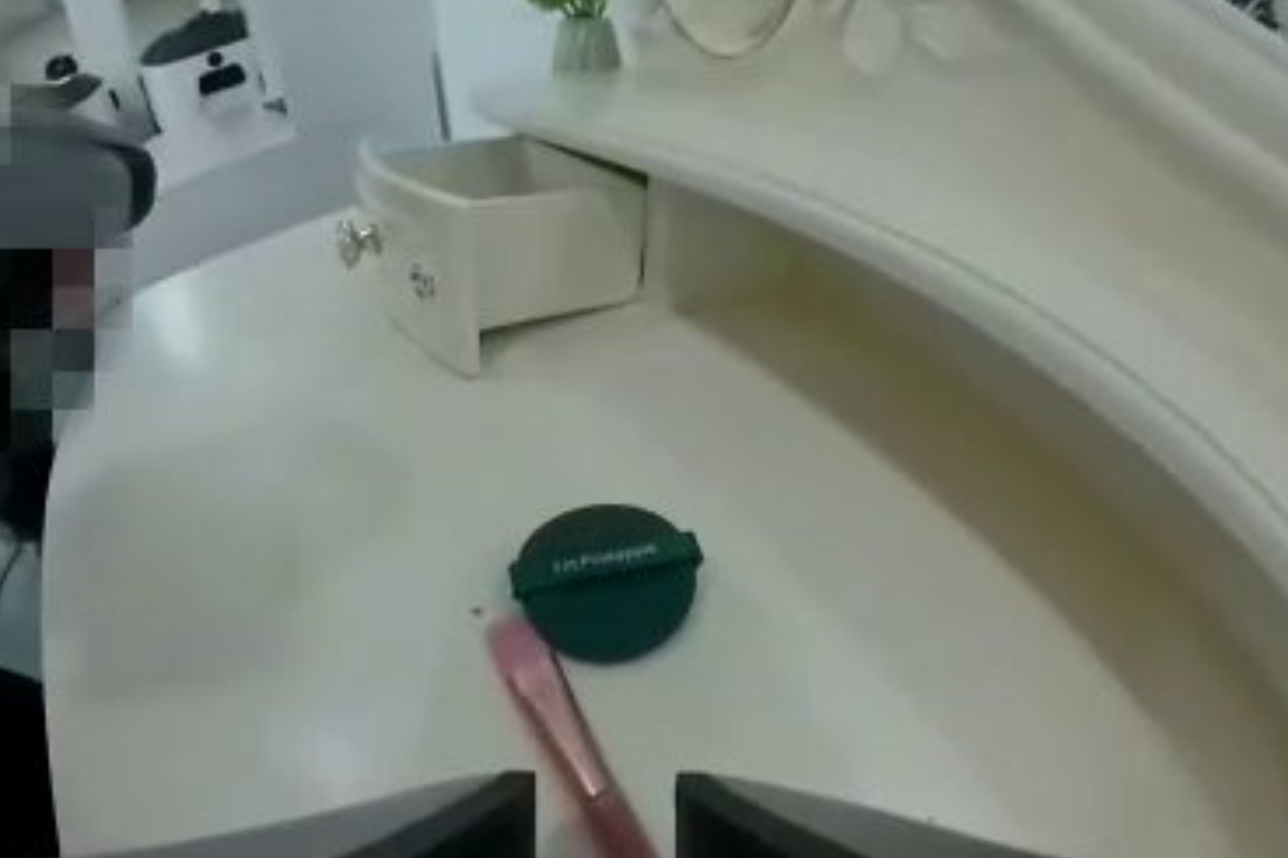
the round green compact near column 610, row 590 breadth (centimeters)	5.4
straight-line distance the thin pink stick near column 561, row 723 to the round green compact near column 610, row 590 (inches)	1.6
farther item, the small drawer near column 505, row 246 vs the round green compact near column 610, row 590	small drawer
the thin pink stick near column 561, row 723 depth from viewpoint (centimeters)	13.4
